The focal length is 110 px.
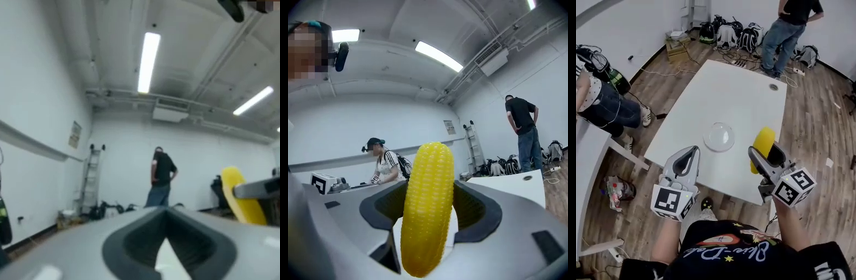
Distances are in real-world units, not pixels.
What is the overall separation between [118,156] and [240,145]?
4657 mm

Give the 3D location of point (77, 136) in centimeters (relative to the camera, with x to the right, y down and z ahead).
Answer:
(-150.5, -9.1, 265.1)

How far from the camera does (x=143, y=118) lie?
3.505 meters

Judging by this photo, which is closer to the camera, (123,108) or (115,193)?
(115,193)

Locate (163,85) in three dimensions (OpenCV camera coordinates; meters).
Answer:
(0.568, -1.492, 2.847)

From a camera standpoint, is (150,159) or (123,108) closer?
(150,159)

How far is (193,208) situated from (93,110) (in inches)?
165.45

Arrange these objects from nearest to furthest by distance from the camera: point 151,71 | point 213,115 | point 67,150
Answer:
point 151,71
point 67,150
point 213,115

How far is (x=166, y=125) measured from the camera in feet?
11.391

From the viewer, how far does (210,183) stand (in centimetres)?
287.8

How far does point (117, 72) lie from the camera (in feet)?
8.130

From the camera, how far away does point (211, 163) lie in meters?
3.096

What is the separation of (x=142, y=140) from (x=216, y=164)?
2619mm

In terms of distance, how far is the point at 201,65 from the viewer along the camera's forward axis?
204.3 cm

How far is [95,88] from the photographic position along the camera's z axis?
2.584m

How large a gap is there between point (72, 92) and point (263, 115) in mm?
6374

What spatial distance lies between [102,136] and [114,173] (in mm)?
1123

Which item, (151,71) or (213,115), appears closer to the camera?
(151,71)

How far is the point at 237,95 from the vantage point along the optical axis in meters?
2.616

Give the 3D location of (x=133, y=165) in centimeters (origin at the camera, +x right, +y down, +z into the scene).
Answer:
(-17.2, 68.1, 301.8)

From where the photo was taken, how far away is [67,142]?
7.311 feet

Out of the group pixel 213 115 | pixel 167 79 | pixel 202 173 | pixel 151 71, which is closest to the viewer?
pixel 151 71

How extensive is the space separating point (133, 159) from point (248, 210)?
3.017 meters
